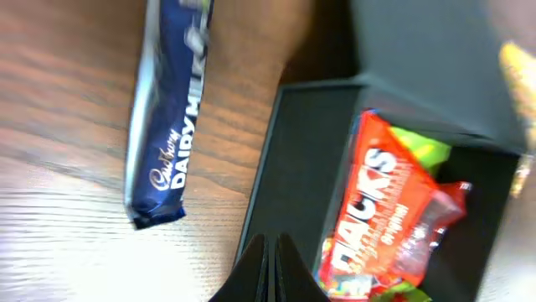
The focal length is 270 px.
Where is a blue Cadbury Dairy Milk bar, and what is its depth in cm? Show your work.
Position in the image: (167, 126)
Edges: (132, 108), (197, 118)
Size in pixels = sqrt((197 - 132)**2 + (118 - 108)**2) = 66 px
Physical size ~ 3.8 cm
Depth = focal length * physical size / size in pixels = 270 * 3.8 / 66 = 15.5 cm
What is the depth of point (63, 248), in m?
0.154
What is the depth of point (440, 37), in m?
0.186
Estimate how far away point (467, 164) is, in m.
0.256
